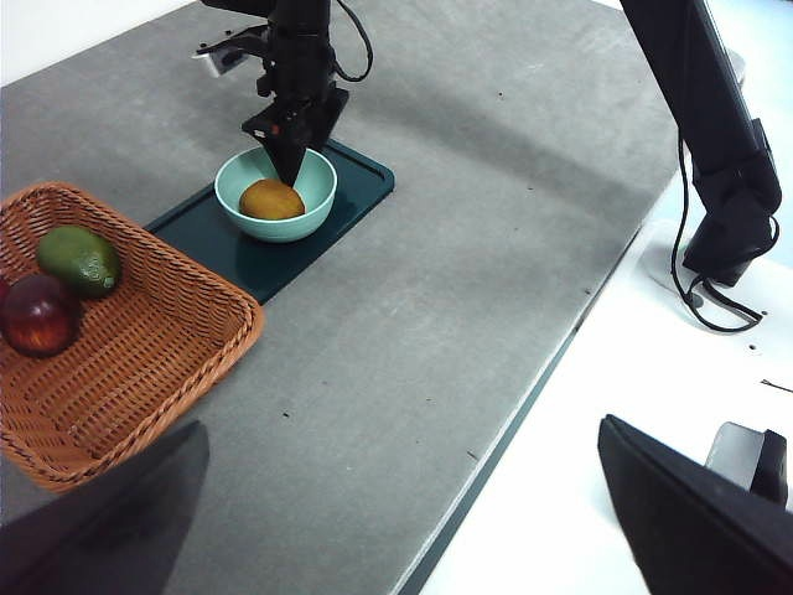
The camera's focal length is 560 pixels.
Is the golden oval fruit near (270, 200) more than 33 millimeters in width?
Yes

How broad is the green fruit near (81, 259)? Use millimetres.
Something like 49 millimeters.

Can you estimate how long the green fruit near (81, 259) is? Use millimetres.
Estimated 76 millimeters.

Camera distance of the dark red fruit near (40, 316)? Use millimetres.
Approximately 452 millimeters.

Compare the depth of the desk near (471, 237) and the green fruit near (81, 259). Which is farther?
Farther: the desk

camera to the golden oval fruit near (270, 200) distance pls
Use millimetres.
About 561 millimeters.

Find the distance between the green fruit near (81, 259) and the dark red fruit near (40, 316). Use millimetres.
That's roughly 63 millimeters.

